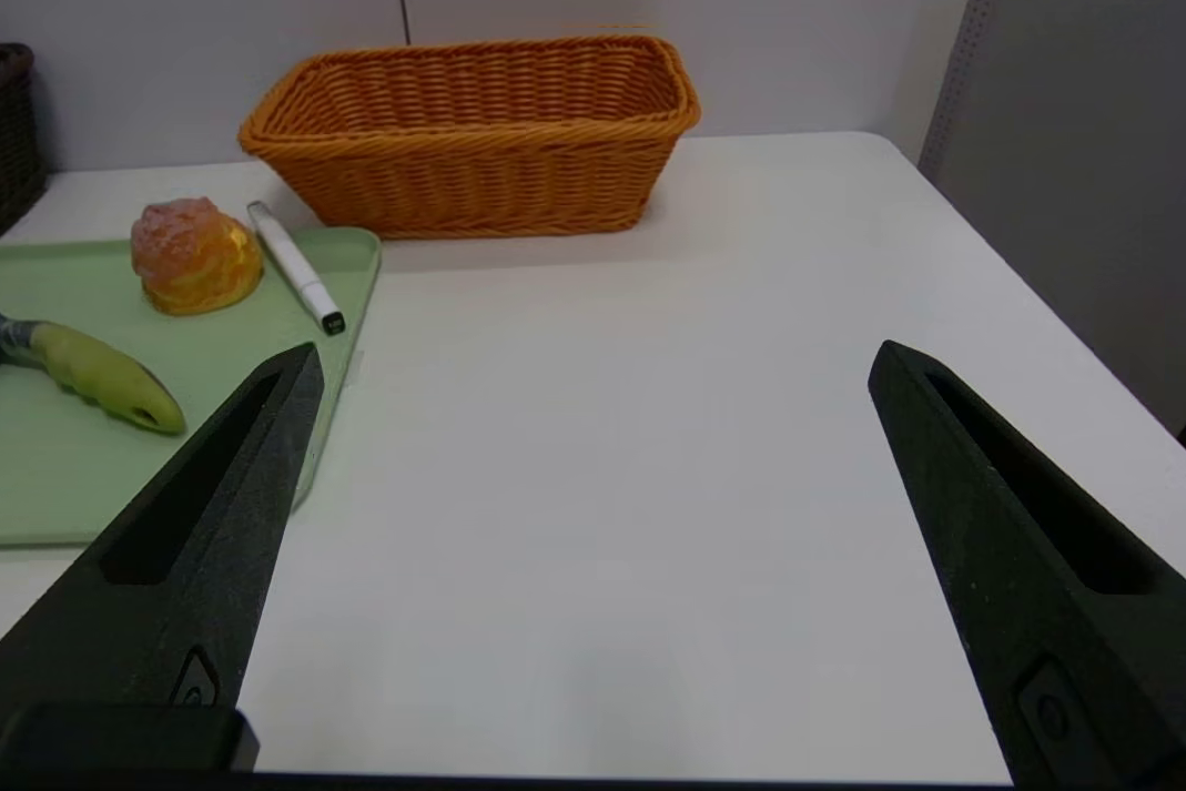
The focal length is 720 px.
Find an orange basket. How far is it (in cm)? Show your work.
Location: (482, 131)
Edge pixels: (247, 153), (690, 129)
Span in the image = sqrt((690 - 247)^2 + (153 - 129)^2) = 444 px
Physical span: about 26.6 cm
Distance from the camera = focal length * physical span / span in the image = 720 * 26.6 / 444 = 43.1 cm
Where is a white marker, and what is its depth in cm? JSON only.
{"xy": [295, 266], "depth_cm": 44.7}
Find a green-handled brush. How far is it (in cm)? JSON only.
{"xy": [82, 369], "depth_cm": 37.1}
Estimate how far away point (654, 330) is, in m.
0.415
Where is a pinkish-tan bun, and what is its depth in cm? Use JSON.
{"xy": [195, 255], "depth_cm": 42.8}
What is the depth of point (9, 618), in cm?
29.3
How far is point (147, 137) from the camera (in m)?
0.627
